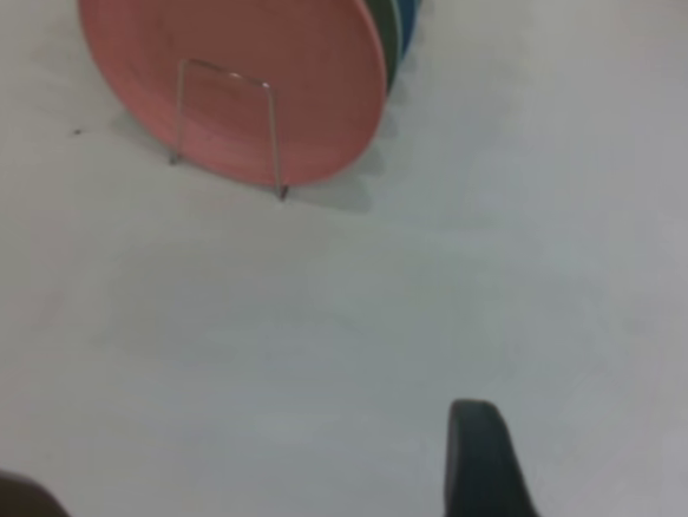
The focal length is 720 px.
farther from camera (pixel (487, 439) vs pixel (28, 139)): pixel (28, 139)
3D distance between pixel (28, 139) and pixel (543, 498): 42.6cm
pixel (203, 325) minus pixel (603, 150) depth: -13.0cm
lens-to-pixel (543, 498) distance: 43.0cm
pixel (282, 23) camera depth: 44.9cm
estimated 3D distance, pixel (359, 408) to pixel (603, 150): 30.7cm
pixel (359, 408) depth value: 44.5cm
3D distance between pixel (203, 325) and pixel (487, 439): 37.0cm
